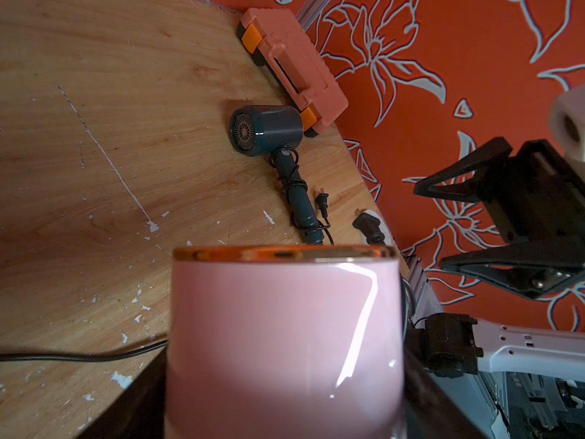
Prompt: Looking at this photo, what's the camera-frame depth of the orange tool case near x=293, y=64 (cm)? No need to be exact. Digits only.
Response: 51

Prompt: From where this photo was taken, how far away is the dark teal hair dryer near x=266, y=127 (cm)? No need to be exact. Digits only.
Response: 37

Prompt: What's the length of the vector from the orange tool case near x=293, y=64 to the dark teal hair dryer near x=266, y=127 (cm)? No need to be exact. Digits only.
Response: 23

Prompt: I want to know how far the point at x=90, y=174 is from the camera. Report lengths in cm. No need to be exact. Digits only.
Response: 25

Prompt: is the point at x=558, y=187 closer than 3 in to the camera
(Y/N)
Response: N.

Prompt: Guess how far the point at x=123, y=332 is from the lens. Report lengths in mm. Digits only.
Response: 228

